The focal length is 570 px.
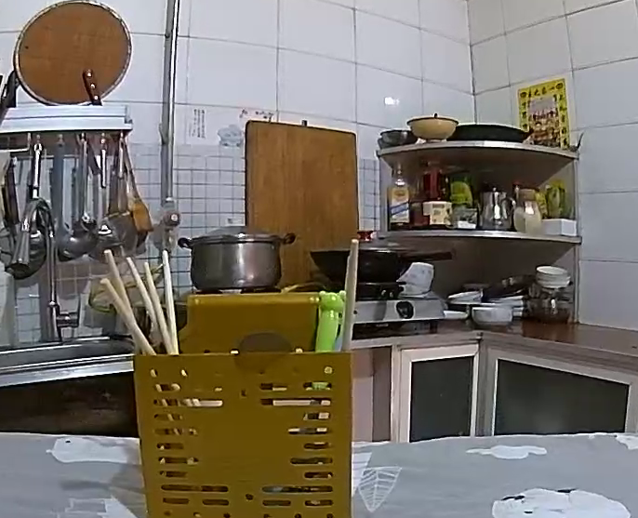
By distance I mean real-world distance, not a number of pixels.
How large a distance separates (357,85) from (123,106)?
2.931 feet

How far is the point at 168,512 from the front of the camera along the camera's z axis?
0.377 m

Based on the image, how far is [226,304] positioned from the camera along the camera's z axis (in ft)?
1.492

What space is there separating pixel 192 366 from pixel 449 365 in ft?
4.297

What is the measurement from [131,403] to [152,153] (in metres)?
0.854

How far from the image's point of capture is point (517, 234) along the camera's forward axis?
191.9 cm

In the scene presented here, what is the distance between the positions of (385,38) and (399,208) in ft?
2.400

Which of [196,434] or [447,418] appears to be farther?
[447,418]

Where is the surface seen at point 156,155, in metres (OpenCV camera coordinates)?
(-0.507, -0.344, 1.762)

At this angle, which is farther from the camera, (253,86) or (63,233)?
(253,86)

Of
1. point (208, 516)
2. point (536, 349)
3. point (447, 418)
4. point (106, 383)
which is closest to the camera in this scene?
point (208, 516)

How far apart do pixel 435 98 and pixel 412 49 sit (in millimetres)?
231

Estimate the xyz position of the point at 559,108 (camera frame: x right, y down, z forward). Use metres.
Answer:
(0.915, -0.630, 2.061)

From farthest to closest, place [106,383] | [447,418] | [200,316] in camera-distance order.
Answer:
1. [447,418]
2. [106,383]
3. [200,316]

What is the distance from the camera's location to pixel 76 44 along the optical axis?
161.5cm

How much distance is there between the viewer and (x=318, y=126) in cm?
206.8

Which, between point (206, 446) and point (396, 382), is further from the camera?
point (396, 382)

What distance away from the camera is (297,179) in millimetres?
1990

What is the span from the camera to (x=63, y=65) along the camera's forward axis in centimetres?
159.8

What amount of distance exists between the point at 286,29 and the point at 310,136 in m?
0.431

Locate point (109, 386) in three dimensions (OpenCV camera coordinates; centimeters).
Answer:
(-47.0, 26.7, 119.7)

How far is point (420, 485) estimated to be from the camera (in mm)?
441

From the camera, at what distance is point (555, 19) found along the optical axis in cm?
204.8
